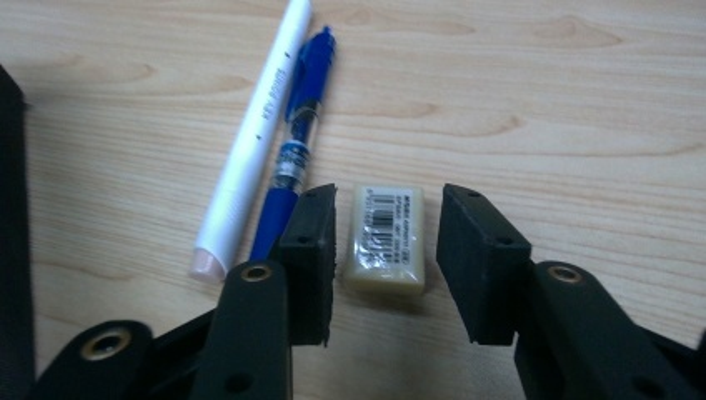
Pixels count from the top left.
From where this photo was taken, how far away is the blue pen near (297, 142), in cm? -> 13.0 cm
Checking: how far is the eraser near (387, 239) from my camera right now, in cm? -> 10.6 cm
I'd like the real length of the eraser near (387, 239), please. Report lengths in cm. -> 3.4 cm
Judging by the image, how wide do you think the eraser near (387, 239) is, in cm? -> 2.1 cm
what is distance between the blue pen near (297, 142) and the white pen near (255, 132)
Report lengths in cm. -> 1.7 cm
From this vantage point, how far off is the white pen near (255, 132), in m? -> 0.133 m
